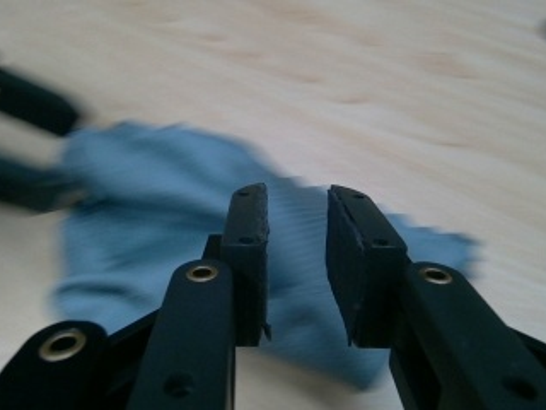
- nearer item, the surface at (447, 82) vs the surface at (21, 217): The surface at (21, 217).
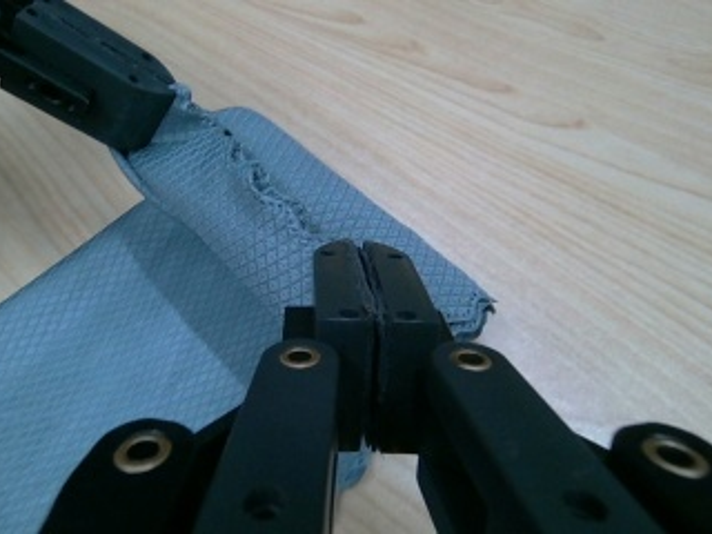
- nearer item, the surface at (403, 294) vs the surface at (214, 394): The surface at (403, 294).
